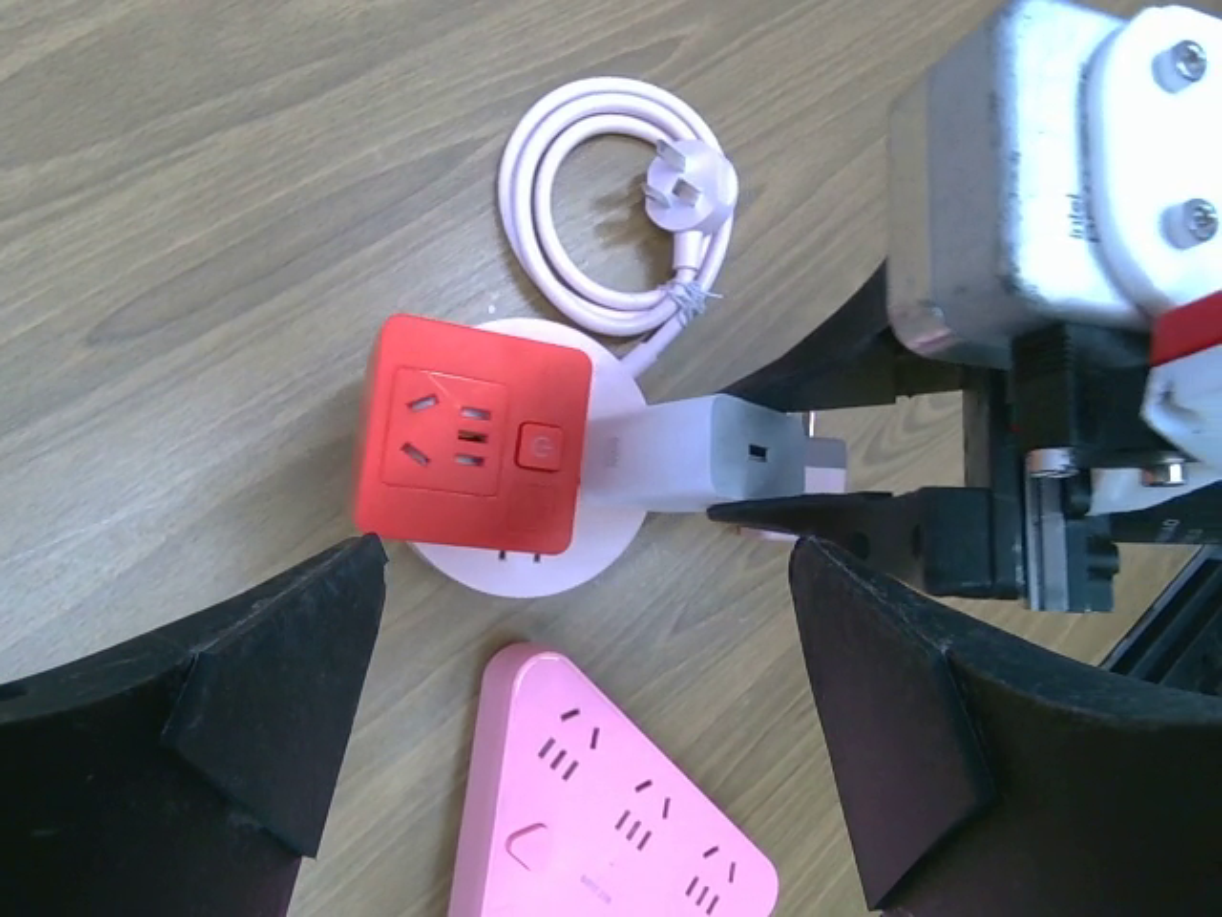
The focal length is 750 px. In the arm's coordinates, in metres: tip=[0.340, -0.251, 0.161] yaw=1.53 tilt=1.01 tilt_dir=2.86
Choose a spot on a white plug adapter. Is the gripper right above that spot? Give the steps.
White plug adapter: at (676, 457)
Where the gripper would land: (520, 544)
Error right in the image ~ 0.051 m
Error up in the image ~ 0.025 m
Image right, in the arm's axes = (cos(yaw), sin(yaw)) = (cos(1.53), sin(1.53)) = (0.041, 0.999)
Image up, in the arm's axes = (-sin(yaw), cos(yaw)) = (-0.999, 0.041)
Move = error right * image right + error up * image up = 0.051 * (0.041, 0.999) + 0.025 * (-0.999, 0.041) = (-0.023, 0.052) m
Goal = tip + move = (0.340, -0.251) + (-0.023, 0.052) = (0.317, -0.199) m
Length of the move = sqrt((-0.023)**2 + 0.052**2) = 0.057 m
Lined up (within 0.02 m)? 0.057 >= 0.02, so no
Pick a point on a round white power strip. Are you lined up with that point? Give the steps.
Round white power strip: at (604, 530)
Where the gripper would land: (520, 544)
Error right in the image ~ 0.048 m
Error up in the image ~ 0.003 m
Image right, in the arm's axes = (cos(yaw), sin(yaw)) = (cos(1.53), sin(1.53)) = (0.041, 0.999)
Image up, in the arm's axes = (-sin(yaw), cos(yaw)) = (-0.999, 0.041)
Move = error right * image right + error up * image up = 0.048 * (0.041, 0.999) + 0.003 * (-0.999, 0.041) = (-0.001, 0.048) m
Goal = tip + move = (0.340, -0.251) + (-0.001, 0.048) = (0.339, -0.203) m
Length of the move = sqrt((-0.001)**2 + 0.048**2) = 0.048 m
Lined up (within 0.02 m)? 0.048 >= 0.02, so no
